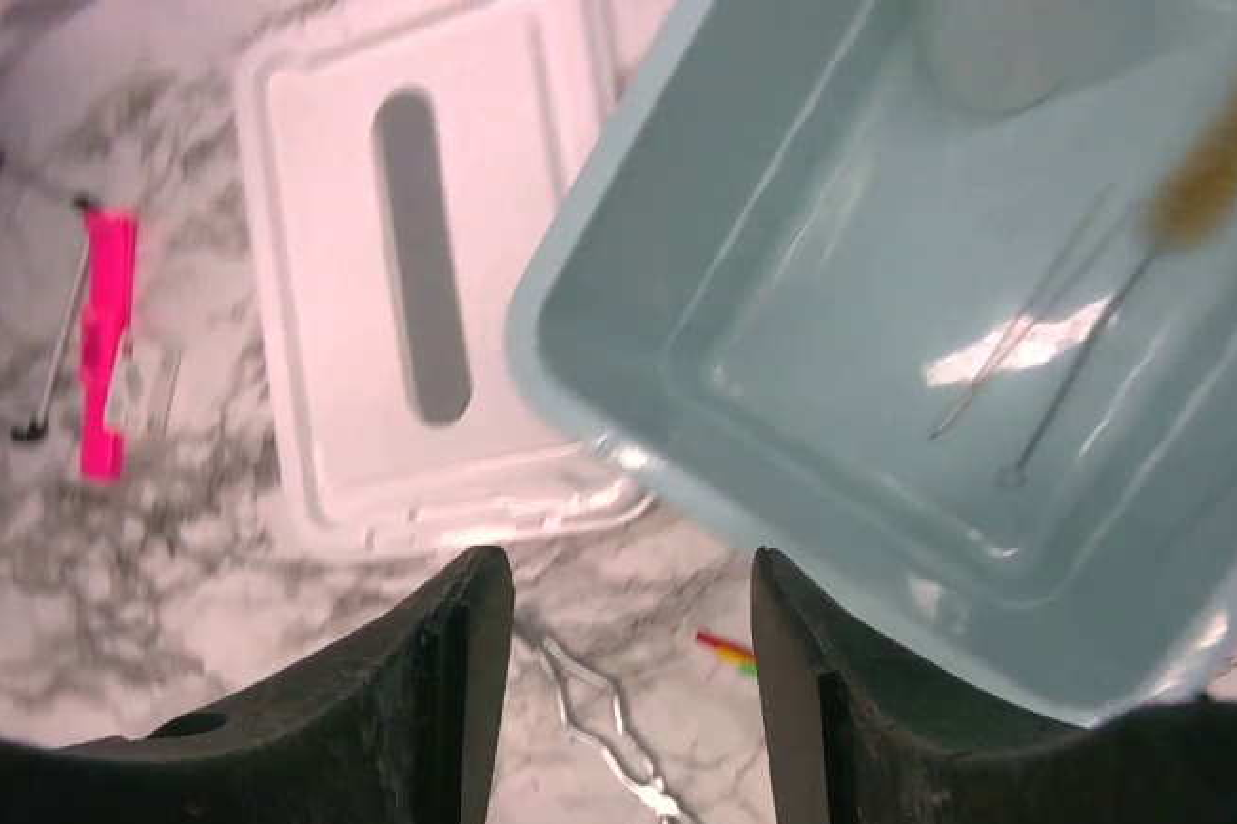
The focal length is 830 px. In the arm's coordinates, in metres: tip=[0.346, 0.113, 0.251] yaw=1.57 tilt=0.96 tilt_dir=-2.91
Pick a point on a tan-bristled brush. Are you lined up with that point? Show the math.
Tan-bristled brush: pixel (1199, 191)
Going straight down, the gripper lands at: (813, 528)
Gap right in the picture ≈ 0.153 m
Gap up in the picture ≈ 0.130 m
Picture right, in the arm's axes = (cos(yaw), sin(yaw)) = (cos(1.57), sin(1.57)) = (0.001, 1.000)
Picture up, in the arm's axes = (-sin(yaw), cos(yaw)) = (-1.000, 0.001)
Move = gap right × picture right + gap up × picture up = 0.153 × (0.001, 1.000) + 0.130 × (-1.000, 0.001) = (-0.130, 0.153) m
Goal = tip + move = (0.346, 0.113) + (-0.130, 0.153) = (0.216, 0.266) m
Distance to move = √((-0.130)² + 0.153²) = 0.201 m
Lined up (within 0.02 m)? 0.201 ≥ 0.02, so no
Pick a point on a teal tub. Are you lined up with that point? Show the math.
Teal tub: pixel (817, 217)
Going straight down, the gripper lands at: (813, 528)
Gap right in the picture ≈ 0.006 m
Gap up in the picture ≈ 0.138 m
Picture right, in the arm's axes = (cos(yaw), sin(yaw)) = (cos(1.57), sin(1.57)) = (0.001, 1.000)
Picture up, in the arm's axes = (-sin(yaw), cos(yaw)) = (-1.000, 0.001)
Move = gap right × picture right + gap up × picture up = 0.006 × (0.001, 1.000) + 0.138 × (-1.000, 0.001) = (-0.138, 0.006) m
Goal = tip + move = (0.346, 0.113) + (-0.138, 0.006) = (0.208, 0.119) m
Distance to move = √((-0.138)² + 0.006²) = 0.138 m
Lined up (within 0.02 m)? 0.138 ≥ 0.02, so no
